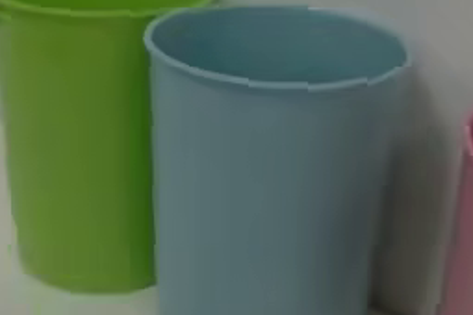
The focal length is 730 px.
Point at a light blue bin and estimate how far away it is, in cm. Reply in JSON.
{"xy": [271, 160], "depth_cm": 40.7}
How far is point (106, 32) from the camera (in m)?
0.473
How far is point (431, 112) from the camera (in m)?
0.497
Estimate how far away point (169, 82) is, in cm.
41.4
